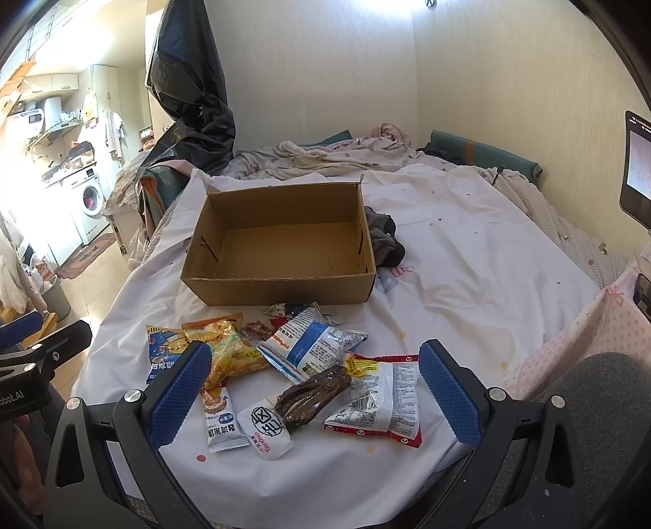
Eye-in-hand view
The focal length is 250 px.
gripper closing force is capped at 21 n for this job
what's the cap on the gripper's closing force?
21 n
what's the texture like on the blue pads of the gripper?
ridged, with fine lines
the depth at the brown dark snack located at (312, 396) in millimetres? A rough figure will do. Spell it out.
two hundred twenty-five millimetres
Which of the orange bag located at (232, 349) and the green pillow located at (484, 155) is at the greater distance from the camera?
the green pillow
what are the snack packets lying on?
they're on a white sheet spread over a bed.
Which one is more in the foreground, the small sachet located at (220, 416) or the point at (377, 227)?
the small sachet located at (220, 416)
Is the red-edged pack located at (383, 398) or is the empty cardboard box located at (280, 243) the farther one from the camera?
the empty cardboard box
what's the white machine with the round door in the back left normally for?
washing clothes
